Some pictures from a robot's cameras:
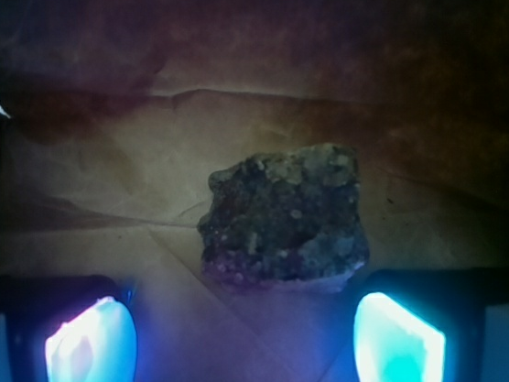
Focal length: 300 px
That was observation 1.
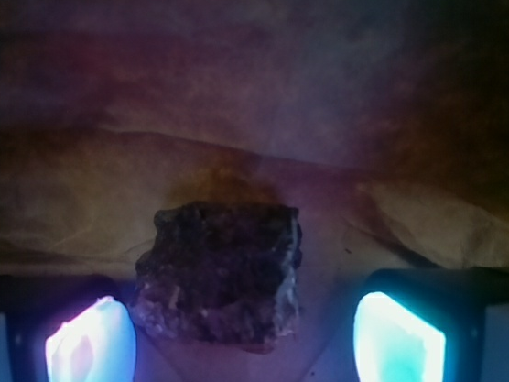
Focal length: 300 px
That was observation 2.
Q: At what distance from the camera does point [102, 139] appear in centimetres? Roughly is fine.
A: 9 centimetres
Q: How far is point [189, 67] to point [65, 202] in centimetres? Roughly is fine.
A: 6 centimetres
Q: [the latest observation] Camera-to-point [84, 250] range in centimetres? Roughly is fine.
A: 9 centimetres
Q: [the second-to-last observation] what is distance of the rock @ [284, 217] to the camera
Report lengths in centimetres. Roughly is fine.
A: 6 centimetres
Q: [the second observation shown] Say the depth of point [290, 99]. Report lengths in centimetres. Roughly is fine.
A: 9 centimetres
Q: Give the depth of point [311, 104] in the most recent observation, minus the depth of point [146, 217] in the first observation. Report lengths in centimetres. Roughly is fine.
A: 2 centimetres
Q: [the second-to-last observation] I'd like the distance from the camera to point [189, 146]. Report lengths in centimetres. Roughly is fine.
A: 7 centimetres
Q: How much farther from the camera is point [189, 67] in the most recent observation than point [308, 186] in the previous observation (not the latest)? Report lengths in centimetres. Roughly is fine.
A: 4 centimetres
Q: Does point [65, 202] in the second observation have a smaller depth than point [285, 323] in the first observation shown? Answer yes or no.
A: no
